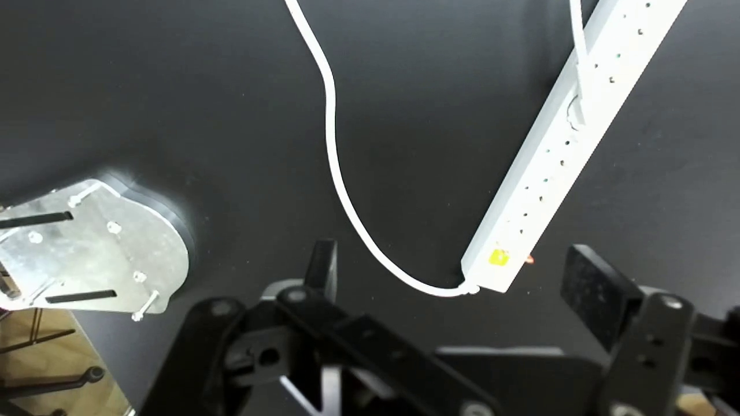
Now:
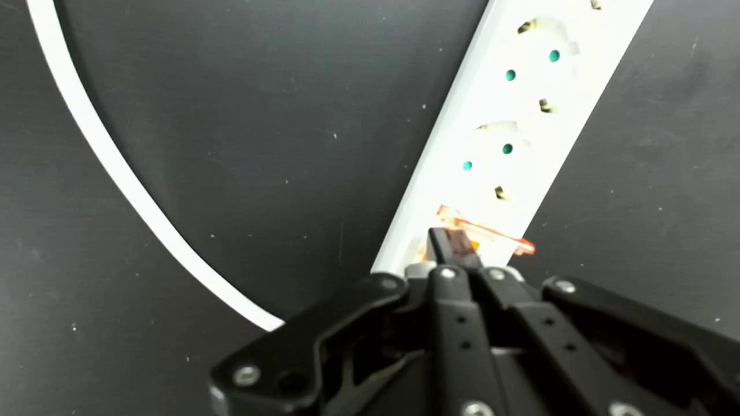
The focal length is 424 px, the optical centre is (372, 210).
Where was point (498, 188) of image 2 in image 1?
[522, 229]
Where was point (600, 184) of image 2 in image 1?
[572, 221]
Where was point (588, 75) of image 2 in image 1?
[561, 186]
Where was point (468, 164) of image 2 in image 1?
[509, 220]
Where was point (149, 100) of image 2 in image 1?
[368, 192]
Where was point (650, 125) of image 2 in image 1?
[595, 196]
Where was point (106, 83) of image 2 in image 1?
[351, 186]
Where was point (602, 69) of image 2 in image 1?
[567, 184]
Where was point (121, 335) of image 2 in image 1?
[343, 288]
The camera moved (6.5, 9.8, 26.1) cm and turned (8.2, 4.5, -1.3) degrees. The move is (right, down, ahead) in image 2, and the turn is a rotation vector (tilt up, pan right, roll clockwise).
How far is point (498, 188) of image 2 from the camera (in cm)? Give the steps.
Same point in image 1: (522, 229)
Lens distortion: small
Without the rotation = (522, 229) rotated by (-8.2, -4.5, 1.3) degrees = (486, 292)
Disparity in y = 292 - 188 = 104 px
Pixels from centre = 292 - 210 = 82 px
Depth = (focal length * move down - pixels from centre * move ahead) / disparity = (424 * 9.8 - 82 * 26.1) / 104 = (4155.2 - 2140.2) / 104 = 2015 / 104 = 19.4 cm
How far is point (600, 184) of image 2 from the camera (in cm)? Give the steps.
Same point in image 1: (572, 221)
Lens distortion: small
Without the rotation = (572, 221) rotated by (-8.2, -4.5, 1.3) degrees = (534, 285)
Disparity in y = 285 - 184 = 101 px
Pixels from centre = 285 - 210 = 75 px
Depth = (focal length * move down - pixels from centre * move ahead) / disparity = (424 * 9.8 - 75 * 26.1) / 101 = (4155.2 - 1957.5) / 101 = 2197.7 / 101 = 21.8 cm
